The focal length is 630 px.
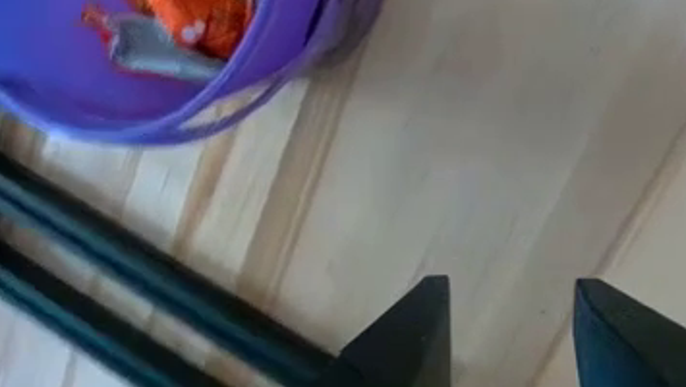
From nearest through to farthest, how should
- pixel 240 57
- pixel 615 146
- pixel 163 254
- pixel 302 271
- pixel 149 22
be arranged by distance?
pixel 240 57 < pixel 615 146 < pixel 149 22 < pixel 302 271 < pixel 163 254

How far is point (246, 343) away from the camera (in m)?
0.338

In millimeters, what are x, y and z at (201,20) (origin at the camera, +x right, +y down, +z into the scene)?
(-52, -67, 254)

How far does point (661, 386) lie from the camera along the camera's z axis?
64mm

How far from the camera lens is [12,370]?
44.9cm

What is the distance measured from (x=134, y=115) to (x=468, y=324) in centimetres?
17.4

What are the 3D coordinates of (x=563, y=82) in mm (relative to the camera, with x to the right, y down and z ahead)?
(96, -49, 261)

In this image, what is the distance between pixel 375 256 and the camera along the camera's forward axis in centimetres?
31.8

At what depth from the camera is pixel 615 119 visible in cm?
25.3

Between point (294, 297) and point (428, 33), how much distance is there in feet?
0.508

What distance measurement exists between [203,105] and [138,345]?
0.227 metres

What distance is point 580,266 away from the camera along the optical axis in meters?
0.272

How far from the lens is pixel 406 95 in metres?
0.294

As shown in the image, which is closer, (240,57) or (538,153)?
(240,57)

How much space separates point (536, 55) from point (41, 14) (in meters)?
0.200

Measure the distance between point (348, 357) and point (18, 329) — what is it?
1.380 feet

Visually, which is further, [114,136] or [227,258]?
[227,258]

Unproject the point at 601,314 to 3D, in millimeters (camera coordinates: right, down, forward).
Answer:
(37, 17, 84)

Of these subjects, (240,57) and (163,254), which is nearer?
(240,57)

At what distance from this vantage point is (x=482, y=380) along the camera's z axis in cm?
30.5

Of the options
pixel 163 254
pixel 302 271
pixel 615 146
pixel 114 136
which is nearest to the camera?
pixel 114 136

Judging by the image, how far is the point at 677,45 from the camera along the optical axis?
0.779ft

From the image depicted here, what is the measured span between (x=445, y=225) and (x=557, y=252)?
55mm
